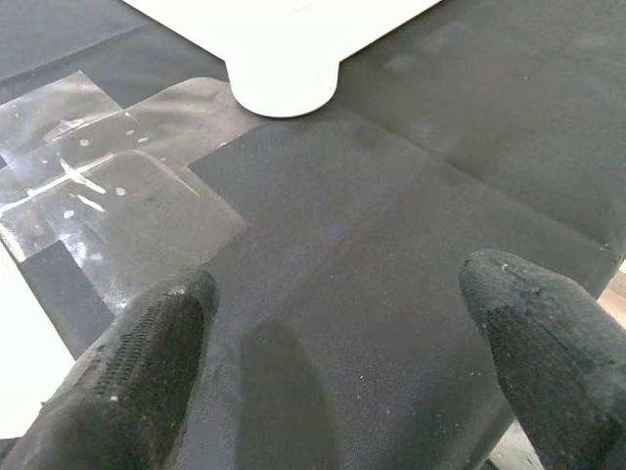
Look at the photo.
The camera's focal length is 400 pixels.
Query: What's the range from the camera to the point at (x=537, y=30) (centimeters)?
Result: About 23.3 cm.
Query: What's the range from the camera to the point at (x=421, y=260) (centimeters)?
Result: About 14.3 cm.
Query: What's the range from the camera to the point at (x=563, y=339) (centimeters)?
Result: About 6.3 cm.
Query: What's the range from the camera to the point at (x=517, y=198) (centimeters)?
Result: About 16.0 cm.
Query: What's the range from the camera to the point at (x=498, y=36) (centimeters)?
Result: About 22.9 cm.
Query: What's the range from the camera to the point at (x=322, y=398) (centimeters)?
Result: About 11.5 cm.
